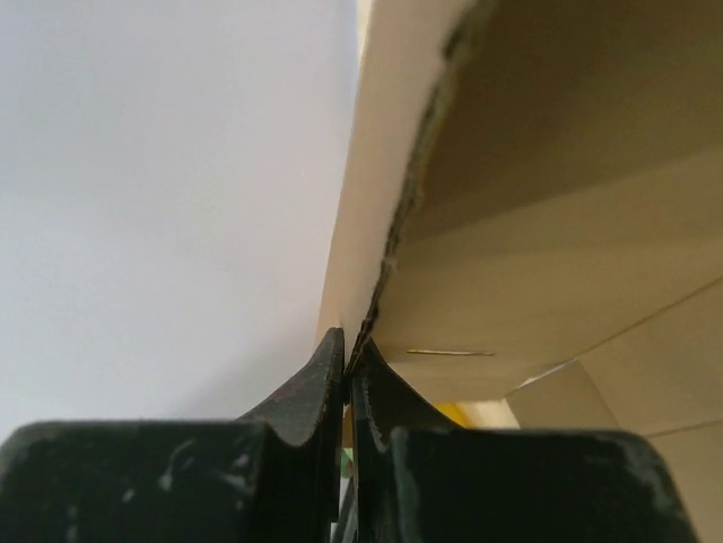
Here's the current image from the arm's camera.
Please tell me the depth of the surface at (x=115, y=333) as seen from the camera. Use cm. Number only. 55.0
Please tell me the depth of the surface at (x=140, y=192) as seen from the camera. Use cm. Number only. 46.4
Work out how far the surface at (x=298, y=448) is from the camera's viewpoint. Use cm. Number only. 4.0
Judging from the image, how far is the surface at (x=115, y=333) from the surface at (x=275, y=298)? Use cm. Number only. 20.7
